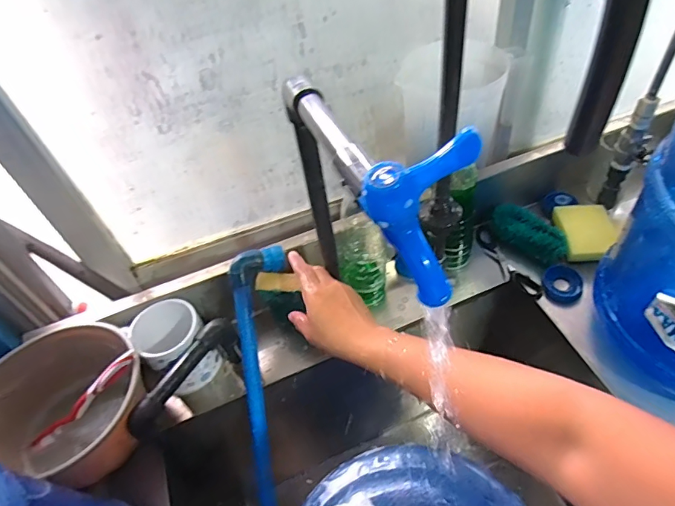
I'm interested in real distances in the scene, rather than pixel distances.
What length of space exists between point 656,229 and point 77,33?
0.622 m

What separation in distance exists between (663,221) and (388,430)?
24.31 inches

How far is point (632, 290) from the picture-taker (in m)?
0.487

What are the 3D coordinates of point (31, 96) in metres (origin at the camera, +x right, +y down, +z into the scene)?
(-0.326, -0.169, 0.528)

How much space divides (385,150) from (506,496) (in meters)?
0.505

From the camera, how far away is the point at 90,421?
574 millimetres

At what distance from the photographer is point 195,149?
2.073 feet

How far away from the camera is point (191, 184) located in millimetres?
665

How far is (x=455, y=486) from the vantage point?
1.291ft

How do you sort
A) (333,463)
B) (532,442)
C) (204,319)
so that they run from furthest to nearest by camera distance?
(333,463) > (204,319) > (532,442)

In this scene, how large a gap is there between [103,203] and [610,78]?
0.610m

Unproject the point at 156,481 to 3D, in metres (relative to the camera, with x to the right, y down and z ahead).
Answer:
(-0.203, 0.260, 0.545)

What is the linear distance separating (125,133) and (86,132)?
4.1 centimetres

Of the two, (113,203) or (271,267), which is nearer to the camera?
(271,267)

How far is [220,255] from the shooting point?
765 mm

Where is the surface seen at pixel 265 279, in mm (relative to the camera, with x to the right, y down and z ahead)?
(-88, 33, 588)

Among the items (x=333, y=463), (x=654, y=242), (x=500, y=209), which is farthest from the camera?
(x=333, y=463)

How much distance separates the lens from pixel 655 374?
0.497 metres

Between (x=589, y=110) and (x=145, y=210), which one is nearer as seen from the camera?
(x=589, y=110)

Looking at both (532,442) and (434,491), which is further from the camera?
(434,491)

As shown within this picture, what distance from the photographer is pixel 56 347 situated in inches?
23.69

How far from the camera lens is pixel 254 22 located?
1.795 feet

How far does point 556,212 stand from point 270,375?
0.496m
